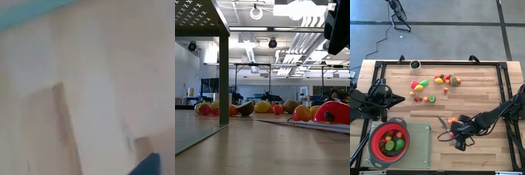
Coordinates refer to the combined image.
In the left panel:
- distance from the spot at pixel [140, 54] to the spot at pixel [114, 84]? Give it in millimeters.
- 30mm
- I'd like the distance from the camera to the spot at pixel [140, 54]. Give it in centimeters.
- 22.1cm
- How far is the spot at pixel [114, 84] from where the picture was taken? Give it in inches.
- 8.9in
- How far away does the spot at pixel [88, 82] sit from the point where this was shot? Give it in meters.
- 0.235m
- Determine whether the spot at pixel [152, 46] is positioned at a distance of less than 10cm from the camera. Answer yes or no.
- no
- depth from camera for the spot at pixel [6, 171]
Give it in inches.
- 10.0in
